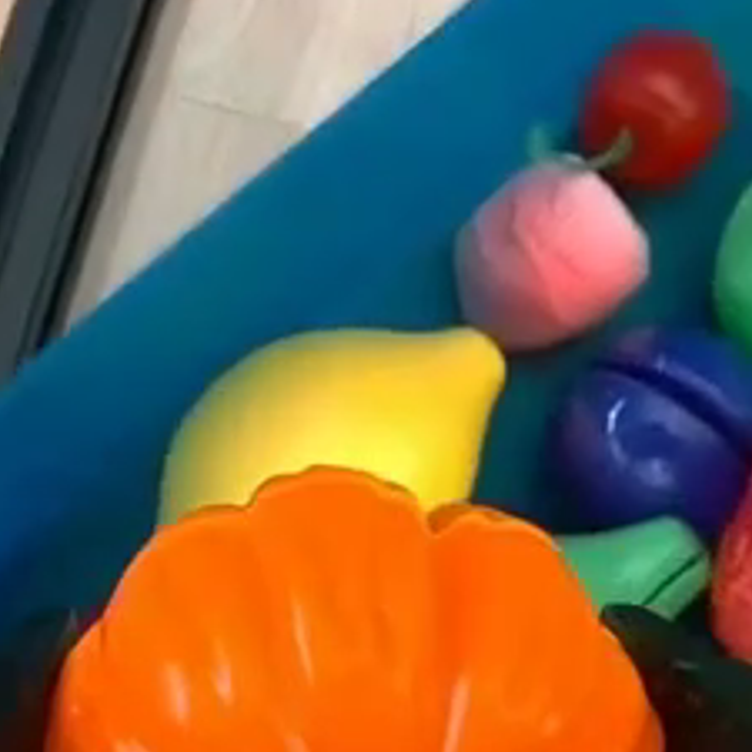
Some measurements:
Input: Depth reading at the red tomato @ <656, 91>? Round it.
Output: approximately 17cm
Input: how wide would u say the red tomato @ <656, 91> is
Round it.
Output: approximately 2cm
